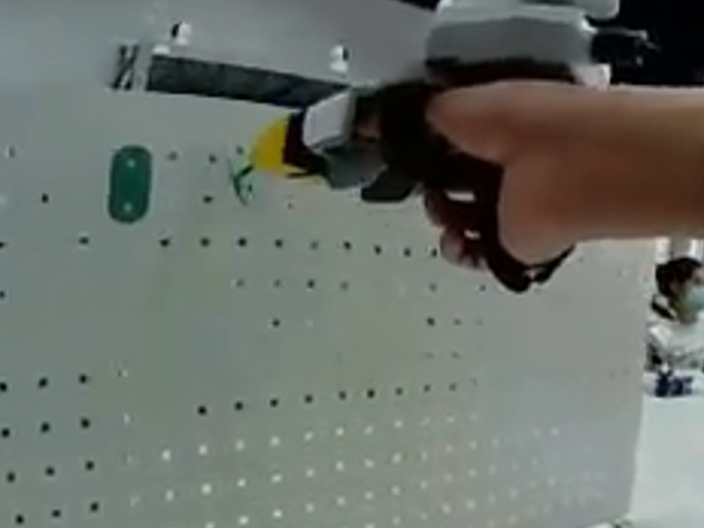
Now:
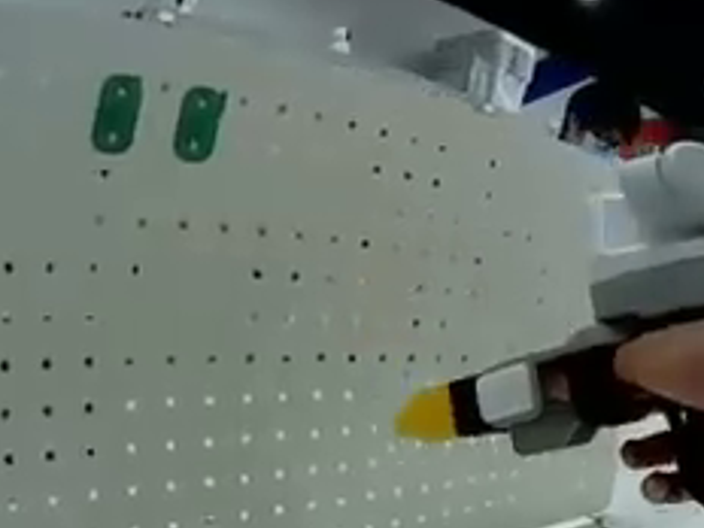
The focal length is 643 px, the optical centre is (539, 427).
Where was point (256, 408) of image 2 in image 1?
[283, 448]
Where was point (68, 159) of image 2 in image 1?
[87, 231]
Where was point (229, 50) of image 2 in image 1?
[230, 111]
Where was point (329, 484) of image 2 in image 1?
[357, 512]
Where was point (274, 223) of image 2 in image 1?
[288, 272]
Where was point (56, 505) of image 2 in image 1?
out of view
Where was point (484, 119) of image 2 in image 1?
hidden
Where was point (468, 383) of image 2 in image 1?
moved
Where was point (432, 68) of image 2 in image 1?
hidden
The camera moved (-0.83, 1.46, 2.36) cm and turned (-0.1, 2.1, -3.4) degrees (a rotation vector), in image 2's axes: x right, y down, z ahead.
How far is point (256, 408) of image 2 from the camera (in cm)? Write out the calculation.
Same point in image 1: (283, 448)
Lens distortion: too large to triangulate
Depth by eye ≈ 37.7 cm
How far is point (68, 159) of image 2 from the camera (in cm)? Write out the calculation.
Same point in image 1: (87, 231)
Lens distortion: too large to triangulate
Depth by eye ≈ 24.7 cm
